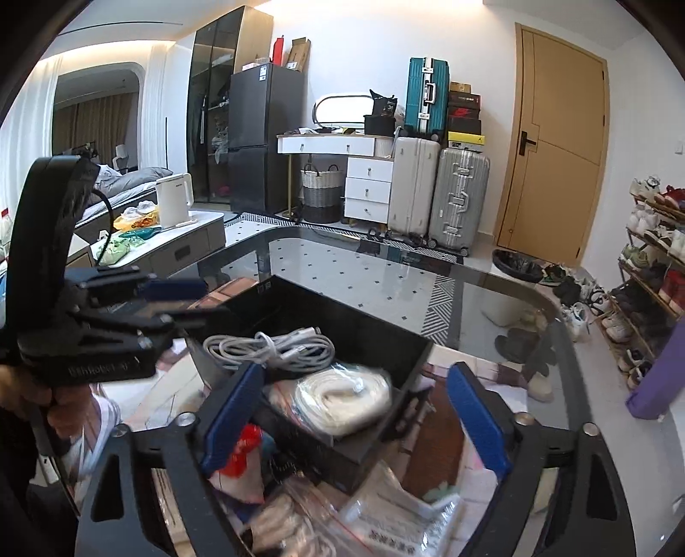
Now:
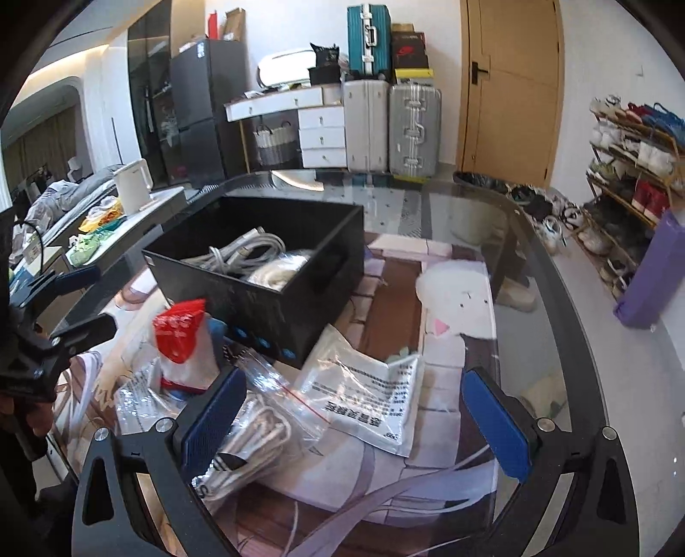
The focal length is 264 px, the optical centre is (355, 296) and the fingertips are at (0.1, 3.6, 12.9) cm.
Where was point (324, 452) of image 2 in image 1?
out of view
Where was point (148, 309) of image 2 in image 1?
[179, 377]
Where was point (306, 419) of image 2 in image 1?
[350, 545]
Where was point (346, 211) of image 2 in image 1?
[418, 349]
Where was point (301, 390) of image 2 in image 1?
[347, 519]
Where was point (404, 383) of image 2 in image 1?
[441, 520]
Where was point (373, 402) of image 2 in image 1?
[411, 534]
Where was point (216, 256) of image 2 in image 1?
[269, 346]
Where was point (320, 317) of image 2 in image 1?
[377, 455]
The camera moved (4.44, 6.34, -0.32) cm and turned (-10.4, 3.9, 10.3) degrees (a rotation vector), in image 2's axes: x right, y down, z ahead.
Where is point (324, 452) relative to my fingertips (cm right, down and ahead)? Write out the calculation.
Match in image 1: out of view, so can't triangulate
Depth by eye: about 13.7 cm
Right of the camera: about -1.9 cm
Down from the camera: about 9.3 cm
Offset = (right, down, depth) - fingertips = (-1.9, 9.3, 13.7) - (0.1, 3.6, 12.9) = (-2.0, 5.7, 0.8) cm
Between the fingers? no
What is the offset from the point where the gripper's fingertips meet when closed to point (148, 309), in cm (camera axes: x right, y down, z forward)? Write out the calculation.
Match in image 1: (179, 377)
Lens distortion: too large to triangulate
Depth by eye: about 22.9 cm
Right of the camera: about -23.5 cm
Down from the camera: about 1.4 cm
Offset = (right, down, depth) - fingertips = (-23.5, 1.4, 22.9) - (0.1, 3.6, 12.9) = (-23.6, -2.2, 10.0) cm
Between the fingers? no
